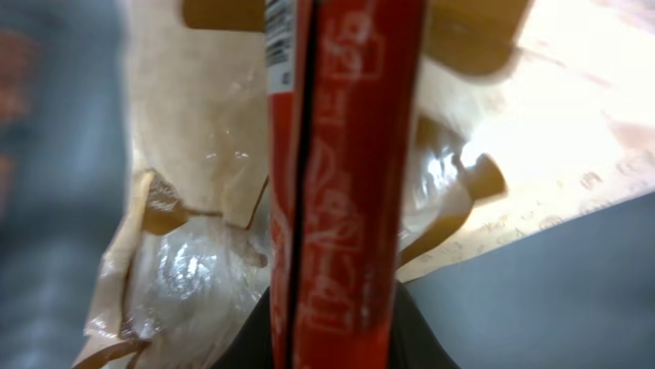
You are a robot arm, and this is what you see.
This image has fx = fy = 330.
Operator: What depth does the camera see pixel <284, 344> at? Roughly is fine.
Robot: 0.06 m
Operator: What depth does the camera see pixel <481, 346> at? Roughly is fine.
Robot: 0.12 m
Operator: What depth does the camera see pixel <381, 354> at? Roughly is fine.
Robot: 0.06 m
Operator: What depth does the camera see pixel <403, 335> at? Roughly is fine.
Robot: 0.06 m
